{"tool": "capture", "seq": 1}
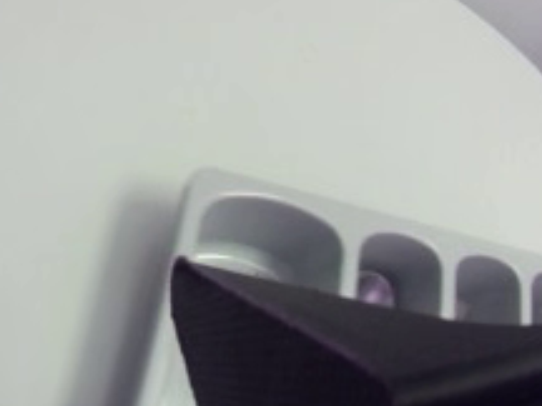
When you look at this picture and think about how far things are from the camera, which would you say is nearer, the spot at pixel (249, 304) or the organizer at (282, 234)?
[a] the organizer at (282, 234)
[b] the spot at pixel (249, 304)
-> b
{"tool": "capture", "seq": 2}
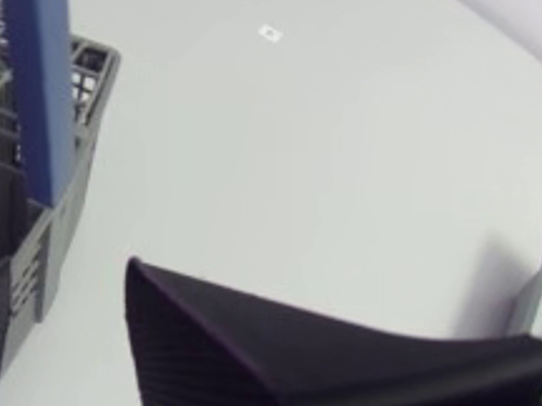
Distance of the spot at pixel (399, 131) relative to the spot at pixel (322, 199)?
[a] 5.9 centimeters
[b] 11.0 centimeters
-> b
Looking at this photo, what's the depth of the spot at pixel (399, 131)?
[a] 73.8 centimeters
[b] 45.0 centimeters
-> b
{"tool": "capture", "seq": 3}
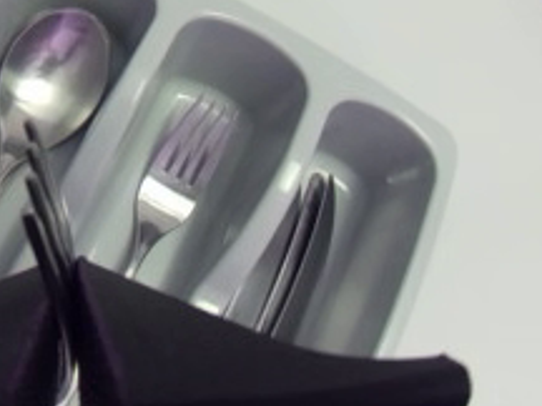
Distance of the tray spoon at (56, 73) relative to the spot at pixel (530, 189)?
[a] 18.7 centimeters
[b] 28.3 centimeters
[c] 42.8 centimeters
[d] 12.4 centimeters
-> b
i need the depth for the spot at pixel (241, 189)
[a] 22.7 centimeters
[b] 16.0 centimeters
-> a
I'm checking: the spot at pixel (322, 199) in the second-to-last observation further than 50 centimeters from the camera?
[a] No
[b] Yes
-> a
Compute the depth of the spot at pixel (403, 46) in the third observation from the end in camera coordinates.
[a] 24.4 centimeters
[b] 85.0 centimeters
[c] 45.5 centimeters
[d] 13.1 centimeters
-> c
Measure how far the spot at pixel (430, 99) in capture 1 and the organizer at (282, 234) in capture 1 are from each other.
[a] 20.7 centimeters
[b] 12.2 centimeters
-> a
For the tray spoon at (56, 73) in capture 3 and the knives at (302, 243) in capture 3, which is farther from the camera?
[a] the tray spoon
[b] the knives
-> b
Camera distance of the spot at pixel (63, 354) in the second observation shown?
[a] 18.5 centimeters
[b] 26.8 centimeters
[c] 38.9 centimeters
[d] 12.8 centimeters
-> b
